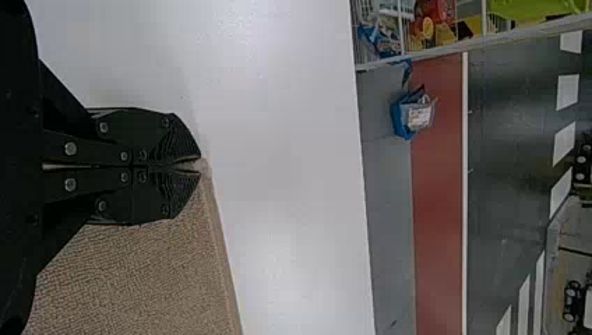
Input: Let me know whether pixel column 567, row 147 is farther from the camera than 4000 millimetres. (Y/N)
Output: Y.
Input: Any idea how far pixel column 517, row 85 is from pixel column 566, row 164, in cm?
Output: roughly 395.2 centimetres
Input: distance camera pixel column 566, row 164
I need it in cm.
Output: Roughly 598.8 centimetres.
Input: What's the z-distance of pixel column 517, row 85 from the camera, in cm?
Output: Roughly 342.3 centimetres from the viewpoint.
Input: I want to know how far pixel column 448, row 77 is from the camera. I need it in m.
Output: Looks like 2.255 metres.
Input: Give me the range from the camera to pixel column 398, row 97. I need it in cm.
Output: Its depth is about 181.2 centimetres.
